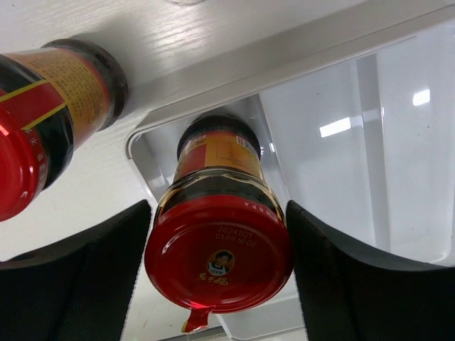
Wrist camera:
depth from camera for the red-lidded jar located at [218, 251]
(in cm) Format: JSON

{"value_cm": 11}

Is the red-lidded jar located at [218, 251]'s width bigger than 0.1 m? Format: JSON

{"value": false}

